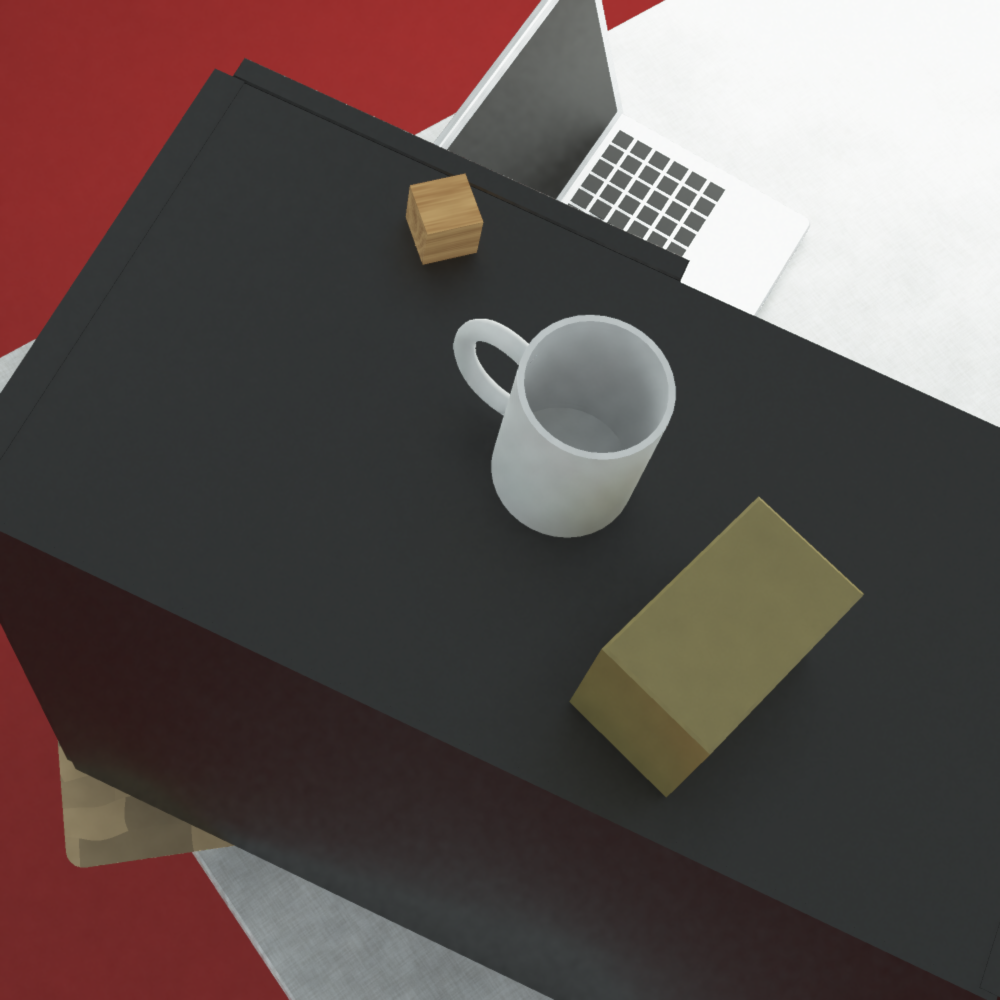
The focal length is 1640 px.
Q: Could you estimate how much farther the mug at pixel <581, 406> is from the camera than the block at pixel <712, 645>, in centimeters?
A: 11.9 centimetres farther.
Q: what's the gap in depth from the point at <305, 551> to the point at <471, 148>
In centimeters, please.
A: 53.3 centimetres farther.
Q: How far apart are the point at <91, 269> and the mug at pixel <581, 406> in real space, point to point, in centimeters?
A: About 24.8 centimetres, straight-line.
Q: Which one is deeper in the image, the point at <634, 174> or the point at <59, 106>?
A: The farther one is the point at <59, 106>.
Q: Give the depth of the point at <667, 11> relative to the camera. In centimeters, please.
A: 156.4 centimetres from the camera.
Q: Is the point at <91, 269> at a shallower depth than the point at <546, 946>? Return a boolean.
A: true
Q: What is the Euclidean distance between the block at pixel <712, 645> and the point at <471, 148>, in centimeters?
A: It comes to 71.0 centimetres.
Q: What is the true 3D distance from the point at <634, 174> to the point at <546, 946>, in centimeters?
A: Approximately 72.4 centimetres.
